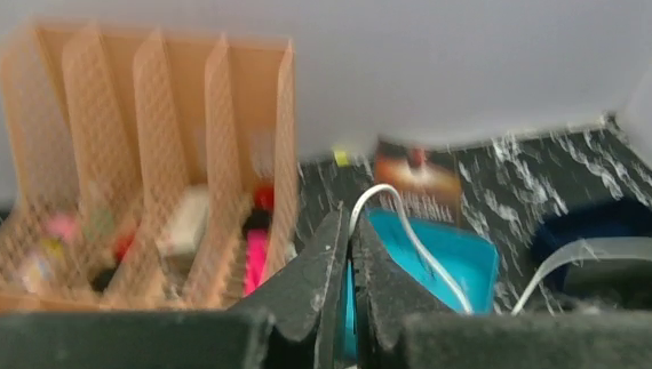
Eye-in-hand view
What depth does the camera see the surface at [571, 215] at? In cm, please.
I'd say 72.2 cm.
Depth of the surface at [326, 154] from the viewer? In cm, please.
That's 87.2 cm.
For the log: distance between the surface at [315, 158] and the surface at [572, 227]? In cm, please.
Straight line: 43.1 cm.
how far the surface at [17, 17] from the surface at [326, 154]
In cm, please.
Approximately 48.2 cm.
